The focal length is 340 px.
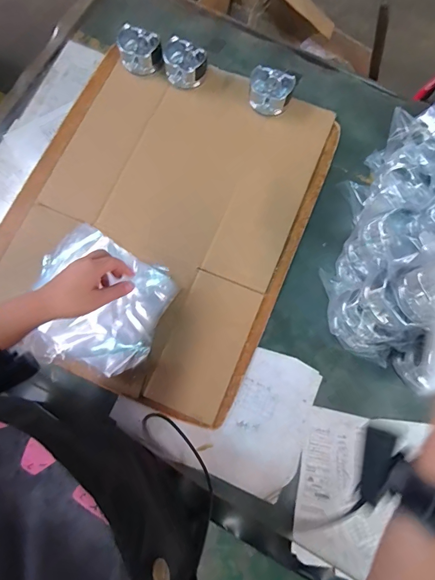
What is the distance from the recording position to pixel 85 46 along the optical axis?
709mm

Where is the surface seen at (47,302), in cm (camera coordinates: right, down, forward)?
(-20.8, 1.6, 42.1)

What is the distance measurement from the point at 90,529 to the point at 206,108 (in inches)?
27.23

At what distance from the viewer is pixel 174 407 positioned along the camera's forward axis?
552 mm

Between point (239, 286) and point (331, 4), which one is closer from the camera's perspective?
point (239, 286)

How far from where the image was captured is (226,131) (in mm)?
670

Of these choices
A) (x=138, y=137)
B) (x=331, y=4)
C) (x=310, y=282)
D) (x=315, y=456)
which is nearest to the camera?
(x=315, y=456)

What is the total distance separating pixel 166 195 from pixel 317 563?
2.098 ft

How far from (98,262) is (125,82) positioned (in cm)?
44.3

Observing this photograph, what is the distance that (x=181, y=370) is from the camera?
0.560 m

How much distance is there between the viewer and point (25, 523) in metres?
0.195

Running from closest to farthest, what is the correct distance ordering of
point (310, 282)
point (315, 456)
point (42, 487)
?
1. point (42, 487)
2. point (315, 456)
3. point (310, 282)

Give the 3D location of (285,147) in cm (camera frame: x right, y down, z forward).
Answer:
(13.1, -27.2, 65.9)

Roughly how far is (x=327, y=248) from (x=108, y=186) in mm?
421

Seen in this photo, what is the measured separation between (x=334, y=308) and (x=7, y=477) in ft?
1.618

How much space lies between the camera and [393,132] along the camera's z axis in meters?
0.582

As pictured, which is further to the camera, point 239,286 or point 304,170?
point 304,170

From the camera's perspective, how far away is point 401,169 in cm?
54.5

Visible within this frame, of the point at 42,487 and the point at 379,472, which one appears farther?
the point at 379,472

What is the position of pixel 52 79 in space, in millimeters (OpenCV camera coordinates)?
(-333, -428, 697)

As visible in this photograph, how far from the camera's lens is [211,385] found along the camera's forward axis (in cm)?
55.9

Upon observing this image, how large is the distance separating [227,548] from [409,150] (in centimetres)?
134.5

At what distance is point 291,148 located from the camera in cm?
65.8
